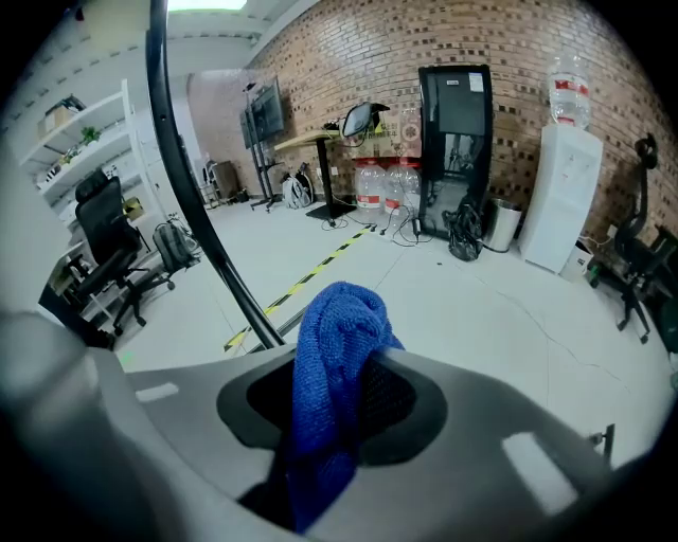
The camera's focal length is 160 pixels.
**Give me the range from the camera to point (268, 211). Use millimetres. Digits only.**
1808

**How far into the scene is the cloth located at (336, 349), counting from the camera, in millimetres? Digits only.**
80

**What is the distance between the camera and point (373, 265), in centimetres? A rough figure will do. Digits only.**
77

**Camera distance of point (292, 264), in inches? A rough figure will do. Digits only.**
34

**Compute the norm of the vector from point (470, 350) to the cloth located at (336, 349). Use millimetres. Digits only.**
547

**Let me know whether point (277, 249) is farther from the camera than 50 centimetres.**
Yes

